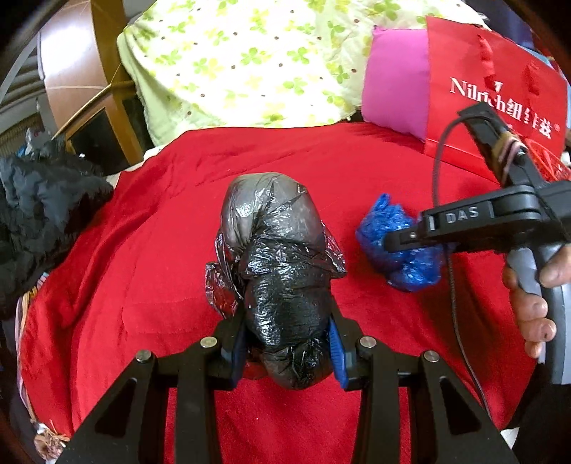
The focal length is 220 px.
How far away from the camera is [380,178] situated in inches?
13.62

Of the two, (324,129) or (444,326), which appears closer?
(444,326)

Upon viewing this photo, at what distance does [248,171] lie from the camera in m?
0.469

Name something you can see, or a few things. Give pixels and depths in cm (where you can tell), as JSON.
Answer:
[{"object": "green-flowered quilt", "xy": [228, 61], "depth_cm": 64.7}, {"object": "red paper bag", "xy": [500, 93]}, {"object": "crumpled black garment", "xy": [46, 203]}, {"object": "red blanket", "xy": [150, 228], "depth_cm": 39.3}, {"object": "pink pillow", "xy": [396, 79], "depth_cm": 39.5}]

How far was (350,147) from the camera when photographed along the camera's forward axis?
18.11 inches

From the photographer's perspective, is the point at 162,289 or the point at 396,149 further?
the point at 396,149

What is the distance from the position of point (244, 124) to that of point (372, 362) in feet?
2.715

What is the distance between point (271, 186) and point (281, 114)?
76.0 centimetres

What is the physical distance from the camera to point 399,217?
0.657 ft

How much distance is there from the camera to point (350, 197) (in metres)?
0.327

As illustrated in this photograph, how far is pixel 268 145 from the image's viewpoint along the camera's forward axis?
0.561m

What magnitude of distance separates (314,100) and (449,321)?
2.815 feet

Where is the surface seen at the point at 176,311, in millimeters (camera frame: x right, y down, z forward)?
(-135, 84, 241)

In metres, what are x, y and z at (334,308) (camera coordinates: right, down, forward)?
(0.024, 0.031, 0.102)

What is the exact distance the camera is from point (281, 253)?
0.327ft

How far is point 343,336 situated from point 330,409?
0.121m

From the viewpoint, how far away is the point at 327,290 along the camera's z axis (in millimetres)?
104

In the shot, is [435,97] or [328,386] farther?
[435,97]
